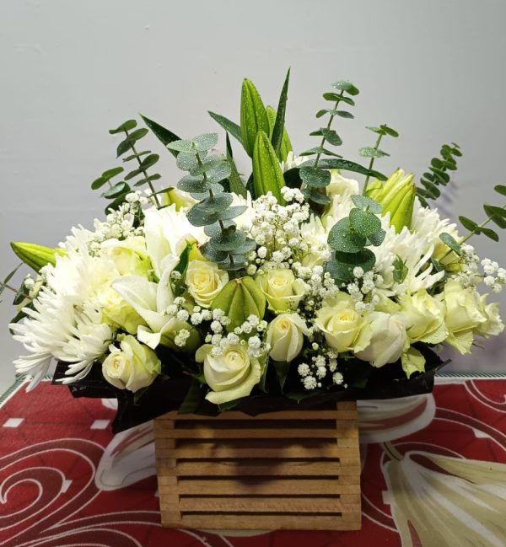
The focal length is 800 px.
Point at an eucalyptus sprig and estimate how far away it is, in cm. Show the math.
Position in the image: (212, 201)
Endpoints: (192, 138), (236, 270)
Apparent span = sqrt((236 - 192)**2 + (270 - 138)**2) = 139 px
Physical span ~ 12.2 cm
Depth = focal length * physical span / apparent span = 800 * 12.2 / 139 = 70.2 cm
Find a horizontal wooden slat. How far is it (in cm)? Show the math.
Position in the image: (266, 522)
Endpoints: (165, 523), (359, 522)
Apparent span = sqrt((359 - 165)**2 + (523 - 522)**2) = 194 px
Physical span ~ 19.4 cm
Depth = focal length * physical span / apparent span = 800 * 19.4 / 194 = 80.0 cm
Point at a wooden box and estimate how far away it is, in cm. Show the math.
Position in the image: (261, 470)
Endpoints: (158, 470), (358, 470)
Apparent span = 358 - 158 = 200 px
Physical span ~ 19.8 cm
Depth = focal length * physical span / apparent span = 800 * 19.8 / 200 = 79.2 cm
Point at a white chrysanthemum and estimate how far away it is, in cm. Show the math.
Position in the image: (67, 314)
Endpoints: (32, 387), (84, 230)
Apparent span = sqrt((84 - 32)**2 + (387 - 230)**2) = 165 px
Physical span ~ 15.1 cm
Depth = focal length * physical span / apparent span = 800 * 15.1 / 165 = 73.2 cm
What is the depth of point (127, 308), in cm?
71.9
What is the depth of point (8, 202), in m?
1.072
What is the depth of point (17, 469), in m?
0.917
